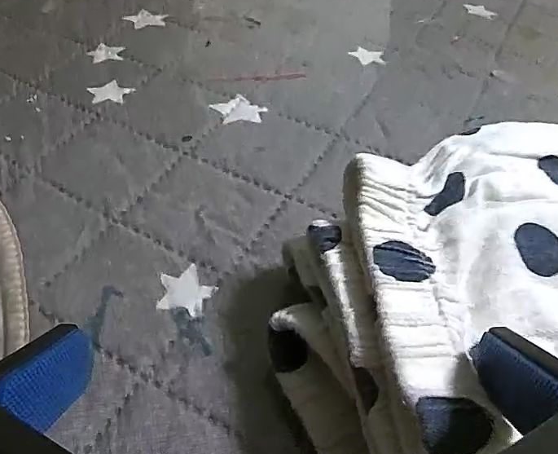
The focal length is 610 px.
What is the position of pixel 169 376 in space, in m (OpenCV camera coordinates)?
(-0.036, 0.050, 0.194)

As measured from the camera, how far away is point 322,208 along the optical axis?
25.6 cm

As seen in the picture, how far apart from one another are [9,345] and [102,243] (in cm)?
5.7

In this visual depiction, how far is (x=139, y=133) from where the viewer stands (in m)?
0.287

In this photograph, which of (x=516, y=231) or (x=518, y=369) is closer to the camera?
(x=518, y=369)

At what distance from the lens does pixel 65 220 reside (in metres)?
0.242

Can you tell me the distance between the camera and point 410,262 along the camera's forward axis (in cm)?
17.5

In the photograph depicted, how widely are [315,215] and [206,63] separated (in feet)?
0.449

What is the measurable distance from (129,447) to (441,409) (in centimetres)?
9.6

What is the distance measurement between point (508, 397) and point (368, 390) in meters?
0.041

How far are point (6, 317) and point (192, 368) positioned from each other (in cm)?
7.3

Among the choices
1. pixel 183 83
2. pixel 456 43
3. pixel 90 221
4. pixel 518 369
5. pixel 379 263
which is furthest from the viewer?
pixel 456 43

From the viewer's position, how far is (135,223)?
243 millimetres

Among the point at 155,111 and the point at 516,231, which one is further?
the point at 155,111

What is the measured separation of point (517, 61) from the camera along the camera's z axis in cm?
37.0

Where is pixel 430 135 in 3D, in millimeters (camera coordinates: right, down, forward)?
(77, -46, 300)

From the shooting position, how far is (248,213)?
9.87 inches

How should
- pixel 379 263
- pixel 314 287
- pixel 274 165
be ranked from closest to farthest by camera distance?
pixel 379 263
pixel 314 287
pixel 274 165

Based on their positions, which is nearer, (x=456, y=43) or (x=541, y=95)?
(x=541, y=95)

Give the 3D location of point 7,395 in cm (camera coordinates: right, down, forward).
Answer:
(-5.2, 3.3, 10.5)

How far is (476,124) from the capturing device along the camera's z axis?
1.020 ft

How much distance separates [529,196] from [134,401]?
6.05 inches

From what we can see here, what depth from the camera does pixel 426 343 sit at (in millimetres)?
150
